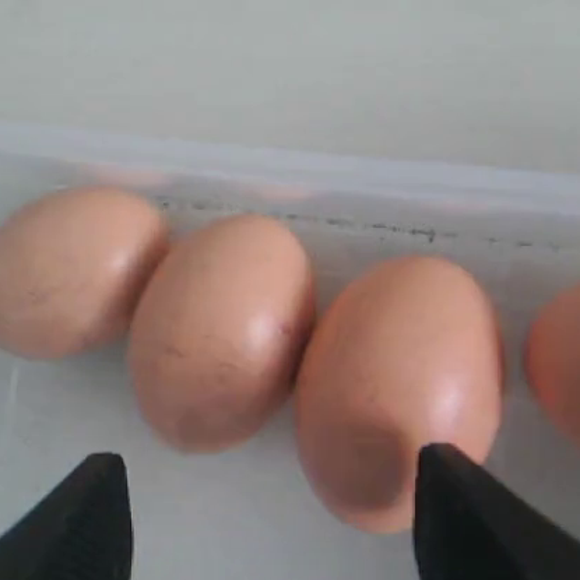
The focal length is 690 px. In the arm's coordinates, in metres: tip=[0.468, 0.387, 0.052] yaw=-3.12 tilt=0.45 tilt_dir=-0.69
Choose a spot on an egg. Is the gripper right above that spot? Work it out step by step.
Egg: at (401, 366)
Where the gripper would land: (307, 463)
Error right in the picture ≈ 0.018 m
Error up in the picture ≈ 0.023 m
Picture right, in the arm's axes = (cos(yaw), sin(yaw)) = (cos(-3.12), sin(-3.12)) = (-1.000, -0.022)
Picture up, in the arm's axes = (-sin(yaw), cos(yaw)) = (0.022, -1.000)
Move = error right * picture right + error up * picture up = 0.018 * (-1.000, -0.022) + 0.023 * (0.022, -1.000) = (-0.017, -0.023) m
Target = tip + move = (0.468, 0.387) + (-0.017, -0.023) = (0.451, 0.364) m
Length of the move = sqrt((-0.017)^2 + (-0.023)^2) = 0.029 m
Lined up (within 0.02 m)? 0.029 >= 0.02, so no
